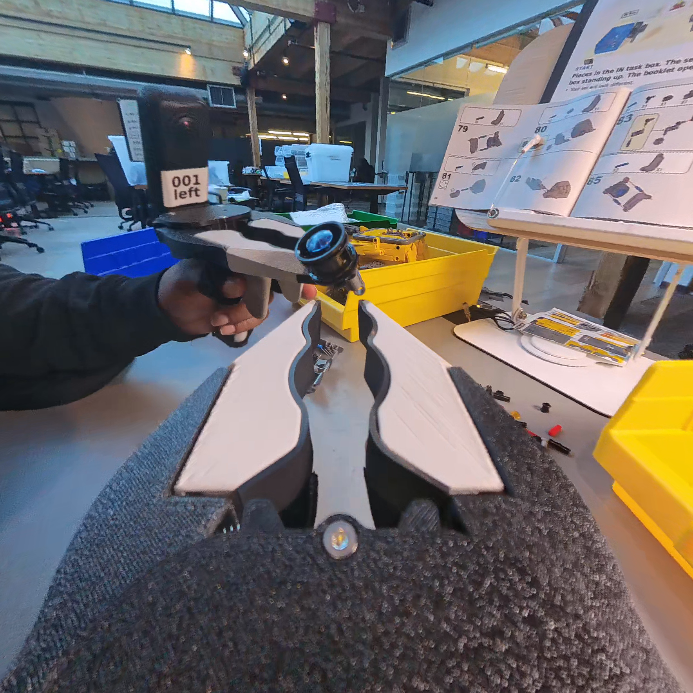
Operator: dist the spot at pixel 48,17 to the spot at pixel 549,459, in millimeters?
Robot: About 8270 millimeters.
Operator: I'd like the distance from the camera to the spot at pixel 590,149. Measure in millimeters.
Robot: Approximately 309 millimeters.
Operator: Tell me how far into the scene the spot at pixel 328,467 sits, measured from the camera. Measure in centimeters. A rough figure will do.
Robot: Depth: 25 centimeters.
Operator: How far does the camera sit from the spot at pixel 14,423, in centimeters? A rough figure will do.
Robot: The spot at pixel 14,423 sits about 28 centimeters away.
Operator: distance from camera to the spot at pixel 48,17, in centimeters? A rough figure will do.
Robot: Maybe 461 centimeters.
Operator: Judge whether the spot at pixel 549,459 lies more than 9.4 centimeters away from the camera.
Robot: No
